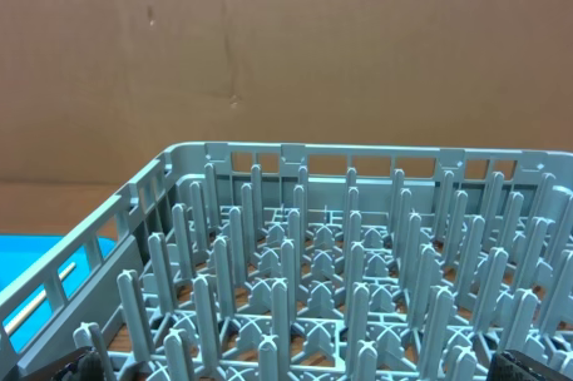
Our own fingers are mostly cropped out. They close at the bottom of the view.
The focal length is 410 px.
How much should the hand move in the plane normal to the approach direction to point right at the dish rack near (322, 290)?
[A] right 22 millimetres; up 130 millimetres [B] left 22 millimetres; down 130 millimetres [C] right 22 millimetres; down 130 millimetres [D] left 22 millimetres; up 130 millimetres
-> C
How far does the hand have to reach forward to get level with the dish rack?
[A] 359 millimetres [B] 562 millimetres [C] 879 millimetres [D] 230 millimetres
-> D
